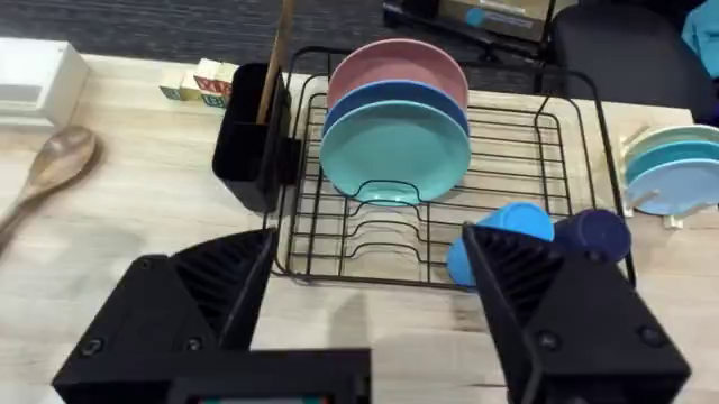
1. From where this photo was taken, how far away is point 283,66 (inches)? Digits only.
67.3
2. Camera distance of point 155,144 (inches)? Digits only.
22.5
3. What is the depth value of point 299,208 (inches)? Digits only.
21.5
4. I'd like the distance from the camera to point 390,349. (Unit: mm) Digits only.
481
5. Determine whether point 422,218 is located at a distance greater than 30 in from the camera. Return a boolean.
False
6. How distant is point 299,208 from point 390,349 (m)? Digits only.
0.212
